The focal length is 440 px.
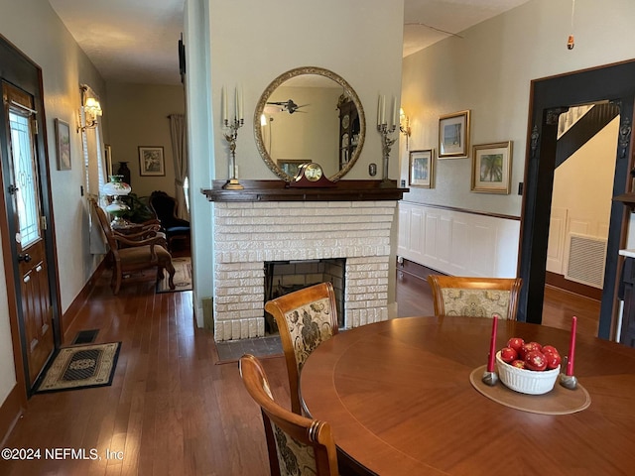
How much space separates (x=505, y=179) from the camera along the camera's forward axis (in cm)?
420

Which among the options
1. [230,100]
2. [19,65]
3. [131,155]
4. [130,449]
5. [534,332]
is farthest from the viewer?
[131,155]

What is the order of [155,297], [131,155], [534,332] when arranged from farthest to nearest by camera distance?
[131,155] → [155,297] → [534,332]

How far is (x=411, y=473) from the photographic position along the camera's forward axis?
3.12ft

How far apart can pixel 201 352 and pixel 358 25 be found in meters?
2.80

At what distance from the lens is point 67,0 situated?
11.9ft

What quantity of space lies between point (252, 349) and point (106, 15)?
3257 millimetres

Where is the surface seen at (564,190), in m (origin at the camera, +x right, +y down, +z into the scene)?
(2.84, -0.54, 5.10)

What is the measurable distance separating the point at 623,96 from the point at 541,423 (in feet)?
9.79

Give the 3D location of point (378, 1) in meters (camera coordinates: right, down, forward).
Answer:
(0.48, -1.87, 3.50)

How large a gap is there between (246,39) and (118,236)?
2815 mm

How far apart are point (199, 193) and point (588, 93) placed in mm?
3177

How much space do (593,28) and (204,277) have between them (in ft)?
11.9

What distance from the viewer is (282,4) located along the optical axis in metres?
3.31

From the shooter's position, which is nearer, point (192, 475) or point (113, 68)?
point (192, 475)

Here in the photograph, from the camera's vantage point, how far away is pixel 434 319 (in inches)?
76.6

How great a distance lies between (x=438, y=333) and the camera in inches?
69.9

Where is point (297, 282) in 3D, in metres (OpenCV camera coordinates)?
(-0.18, 0.39, 3.94)

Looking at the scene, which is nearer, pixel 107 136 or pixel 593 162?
pixel 593 162

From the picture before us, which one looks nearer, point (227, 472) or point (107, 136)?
point (227, 472)

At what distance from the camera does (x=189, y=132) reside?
3.74m

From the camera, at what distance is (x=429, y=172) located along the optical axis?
17.7 ft

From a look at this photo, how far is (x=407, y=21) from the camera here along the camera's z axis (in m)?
4.43
